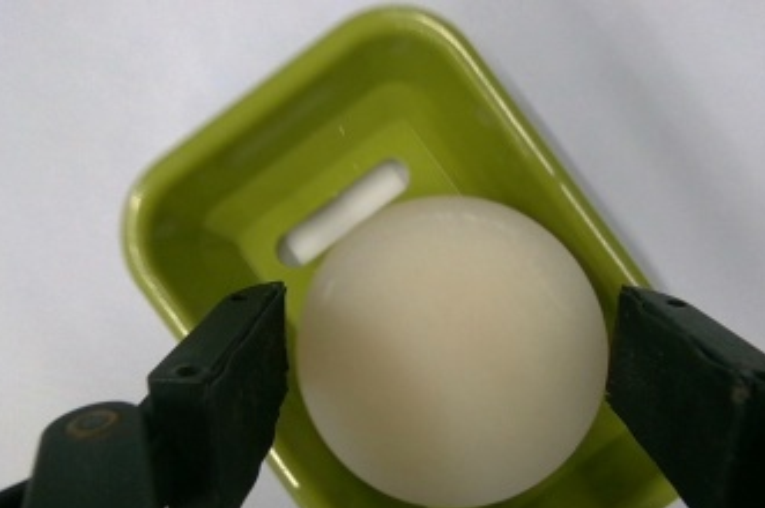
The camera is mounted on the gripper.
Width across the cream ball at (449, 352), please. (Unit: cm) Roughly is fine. 5 centimetres
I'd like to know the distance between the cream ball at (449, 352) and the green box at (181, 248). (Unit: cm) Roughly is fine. 7 centimetres
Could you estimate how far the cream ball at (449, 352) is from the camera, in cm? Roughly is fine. 10 centimetres
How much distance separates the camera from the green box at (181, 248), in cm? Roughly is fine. 12 centimetres
